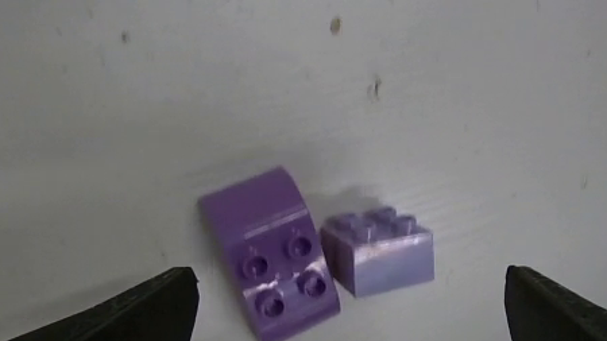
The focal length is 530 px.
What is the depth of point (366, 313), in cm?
22.0
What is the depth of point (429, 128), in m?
0.214
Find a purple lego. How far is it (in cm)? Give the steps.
Location: (258, 219)
Edges: (243, 182), (305, 329)
Apparent size = sqrt((305 - 243)^2 + (329 - 182)^2) = 160 px
Physical size: about 5.7 cm
Depth = focal length * physical size / apparent size = 530 * 5.7 / 160 = 18.9 cm
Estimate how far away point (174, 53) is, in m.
0.169
